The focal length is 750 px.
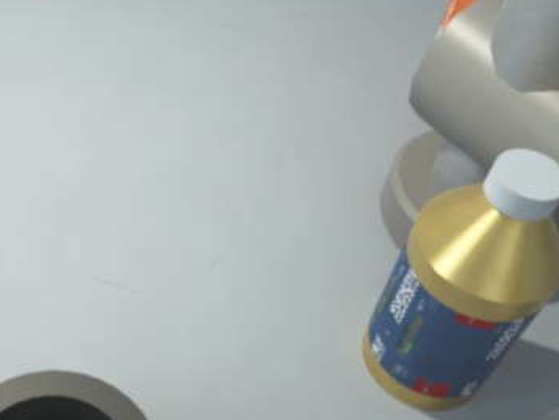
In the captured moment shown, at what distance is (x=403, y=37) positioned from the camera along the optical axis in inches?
25.68

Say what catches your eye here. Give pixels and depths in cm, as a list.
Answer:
- bottle (467,284): 34.4 cm

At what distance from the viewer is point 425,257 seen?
355 millimetres

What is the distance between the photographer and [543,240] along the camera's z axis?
13.50 inches

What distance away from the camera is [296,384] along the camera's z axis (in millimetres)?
416

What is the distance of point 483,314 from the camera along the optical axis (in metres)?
0.351

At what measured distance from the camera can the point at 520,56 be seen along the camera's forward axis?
39.5 cm

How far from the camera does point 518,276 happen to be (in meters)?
0.342

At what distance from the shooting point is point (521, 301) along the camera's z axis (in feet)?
1.132
